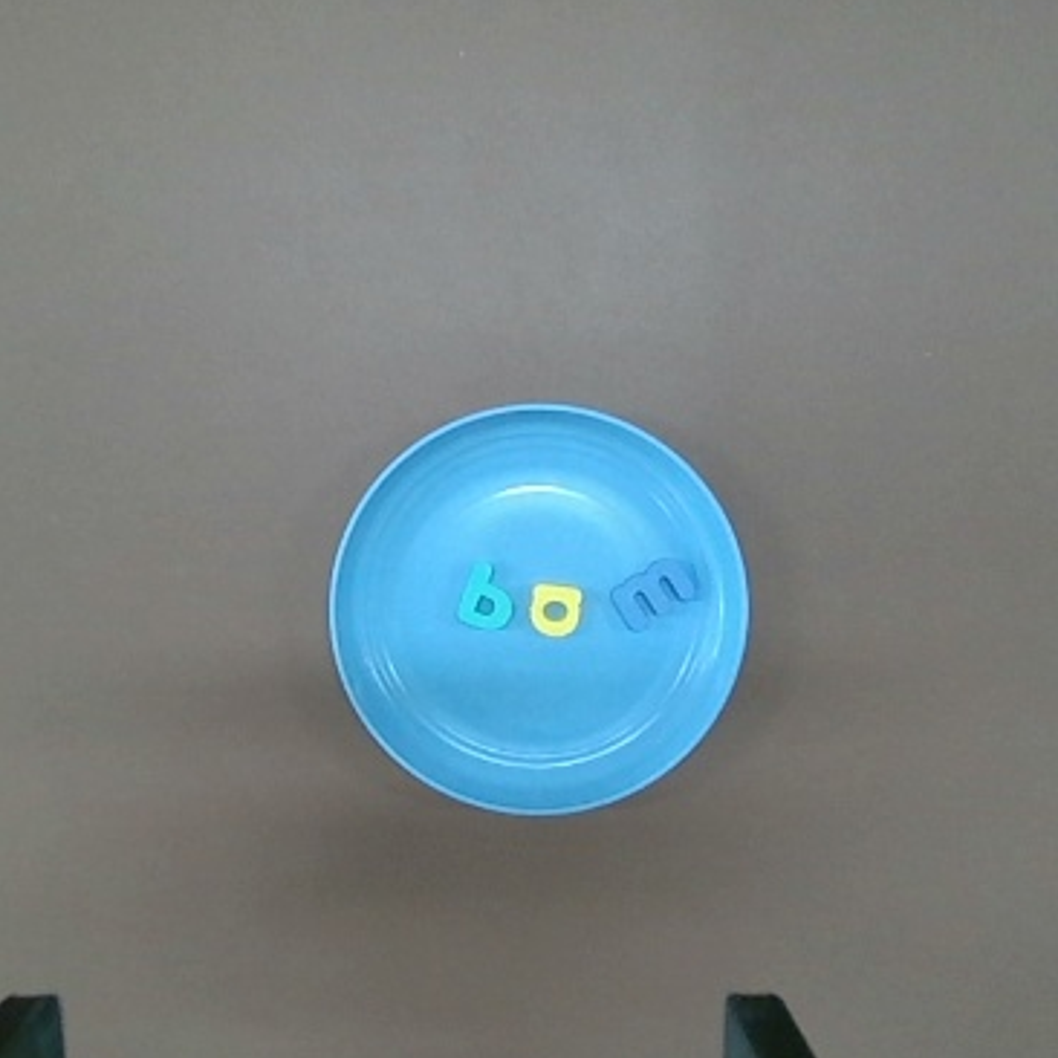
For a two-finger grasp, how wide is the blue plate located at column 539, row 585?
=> Approximately 19.6 centimeters
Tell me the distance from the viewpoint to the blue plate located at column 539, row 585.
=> Approximately 54.3 centimeters
